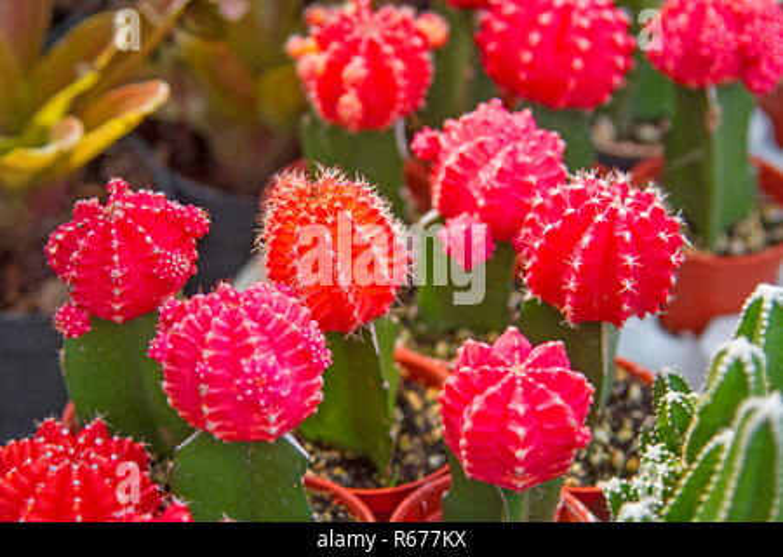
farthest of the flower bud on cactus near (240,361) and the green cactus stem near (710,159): the green cactus stem
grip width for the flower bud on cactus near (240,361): 3.8cm
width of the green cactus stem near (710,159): 2.8cm
